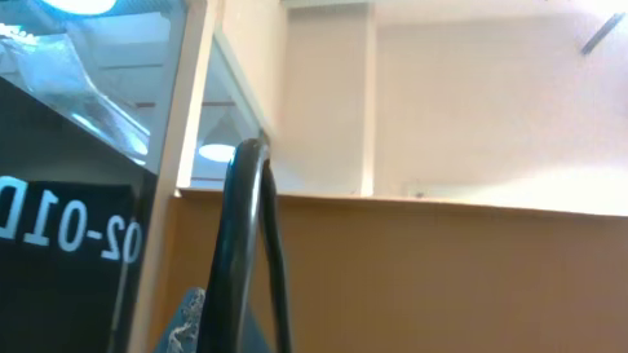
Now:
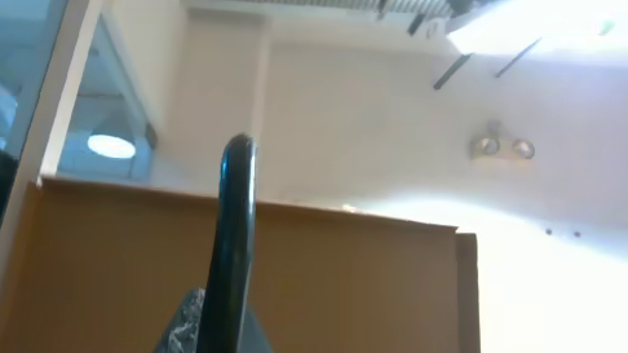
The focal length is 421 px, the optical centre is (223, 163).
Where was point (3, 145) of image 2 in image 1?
[143, 163]
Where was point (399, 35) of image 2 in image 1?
[531, 0]
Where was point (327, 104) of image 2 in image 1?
[447, 87]
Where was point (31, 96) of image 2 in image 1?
[163, 116]
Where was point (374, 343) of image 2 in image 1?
[537, 346]
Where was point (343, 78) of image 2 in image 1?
[463, 57]
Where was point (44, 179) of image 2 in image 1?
[181, 190]
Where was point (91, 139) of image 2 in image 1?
[203, 148]
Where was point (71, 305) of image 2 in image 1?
hidden
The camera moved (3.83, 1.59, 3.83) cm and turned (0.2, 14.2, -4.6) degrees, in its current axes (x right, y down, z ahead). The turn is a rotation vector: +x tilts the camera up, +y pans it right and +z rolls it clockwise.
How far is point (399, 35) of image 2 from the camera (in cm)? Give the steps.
In image 1: (531, 0)
Lens distortion: small
Corrected for the turn = (531, 0) rotated by (-0.2, -14.2, 4.6) degrees = (403, 41)
Shift in y = 41 - 35 = 6 px, too small to triangulate
Depth by eye ≈ 197.9 cm
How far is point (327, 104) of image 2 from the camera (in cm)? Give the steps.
In image 1: (447, 87)
Lens distortion: small
Corrected for the turn = (447, 87) rotated by (-0.2, -14.2, 4.6) degrees = (331, 108)
Shift in x = 331 - 327 = 4 px, too small to triangulate
Depth by eye ≈ 200.8 cm
